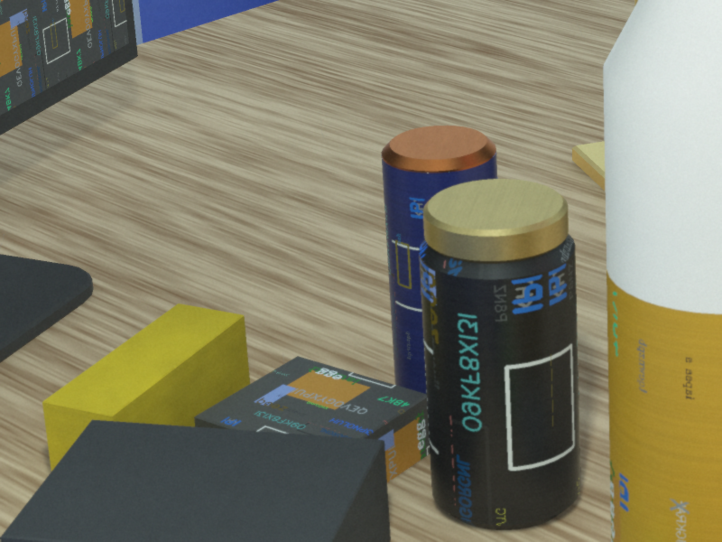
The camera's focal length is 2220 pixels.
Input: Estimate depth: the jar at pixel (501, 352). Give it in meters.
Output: 0.92 meters
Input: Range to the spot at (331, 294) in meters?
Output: 1.20 meters
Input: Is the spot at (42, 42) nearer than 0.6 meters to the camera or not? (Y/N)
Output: N
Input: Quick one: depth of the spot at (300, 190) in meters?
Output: 1.35 meters
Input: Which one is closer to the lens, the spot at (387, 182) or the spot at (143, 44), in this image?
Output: The spot at (387, 182)
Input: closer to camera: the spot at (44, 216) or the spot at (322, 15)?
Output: The spot at (44, 216)
